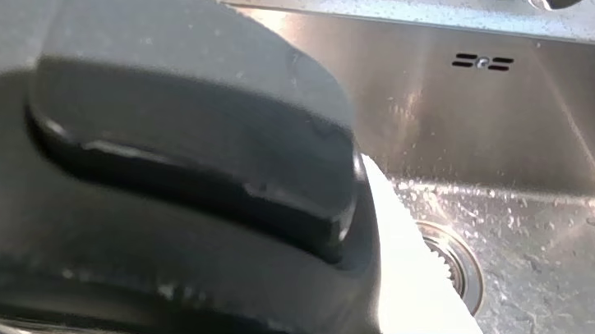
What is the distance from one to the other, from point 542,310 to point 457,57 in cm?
27.0

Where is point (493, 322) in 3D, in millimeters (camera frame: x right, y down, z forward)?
(187, 151, 531)

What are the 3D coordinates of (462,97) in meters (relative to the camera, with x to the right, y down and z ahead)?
(0.144, -0.061, 0.498)

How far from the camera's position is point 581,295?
0.562m

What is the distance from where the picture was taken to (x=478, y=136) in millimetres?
541

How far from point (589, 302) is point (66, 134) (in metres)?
0.613

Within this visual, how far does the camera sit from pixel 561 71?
0.475 m

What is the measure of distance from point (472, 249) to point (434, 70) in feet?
0.670

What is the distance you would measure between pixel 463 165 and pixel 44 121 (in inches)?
22.04

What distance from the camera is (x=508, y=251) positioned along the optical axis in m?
0.576

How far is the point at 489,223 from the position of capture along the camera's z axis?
0.590m

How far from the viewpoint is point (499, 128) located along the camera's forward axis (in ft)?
1.740

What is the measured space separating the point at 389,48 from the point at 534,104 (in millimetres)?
155

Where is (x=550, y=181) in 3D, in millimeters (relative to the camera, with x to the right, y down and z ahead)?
(267, 17, 603)

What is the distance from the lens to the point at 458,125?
1.730 ft

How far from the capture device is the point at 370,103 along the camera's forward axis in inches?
19.50

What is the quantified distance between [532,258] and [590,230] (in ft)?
0.263

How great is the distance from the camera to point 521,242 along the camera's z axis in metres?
0.584
